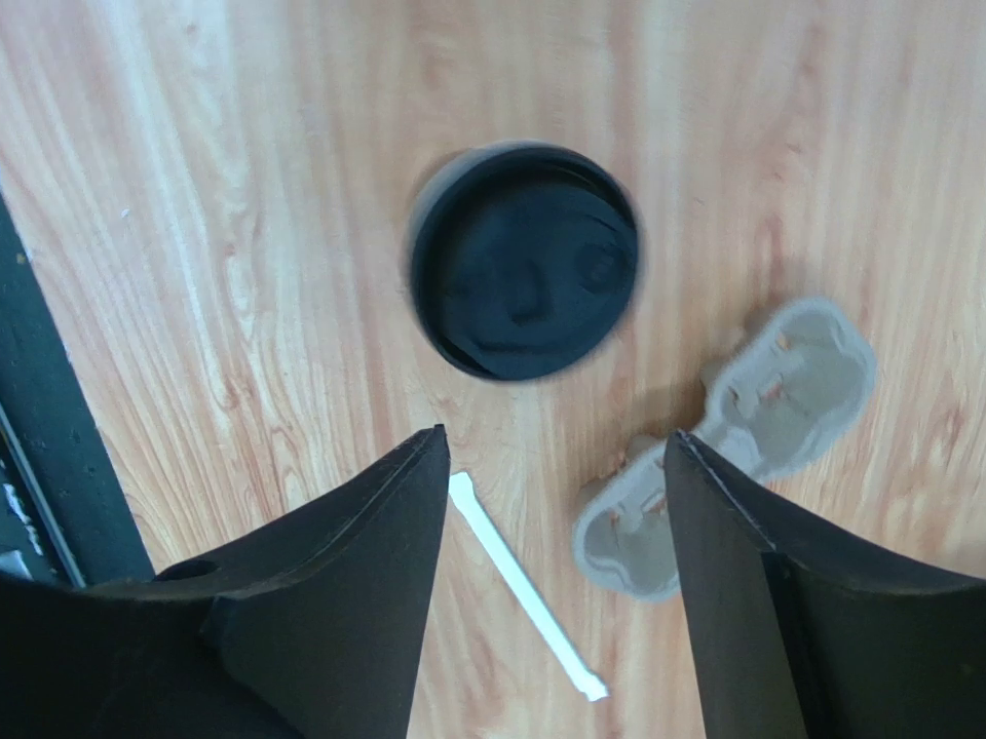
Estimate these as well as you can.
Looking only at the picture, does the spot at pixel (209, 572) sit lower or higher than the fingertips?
Lower.
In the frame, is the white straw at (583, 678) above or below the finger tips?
Below.
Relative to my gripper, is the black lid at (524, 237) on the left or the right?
Left.
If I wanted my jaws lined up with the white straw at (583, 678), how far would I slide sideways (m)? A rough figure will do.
0.02 m right.
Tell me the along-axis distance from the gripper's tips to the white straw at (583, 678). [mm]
50 mm.
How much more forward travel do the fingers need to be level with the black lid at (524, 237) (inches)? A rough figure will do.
4 in.
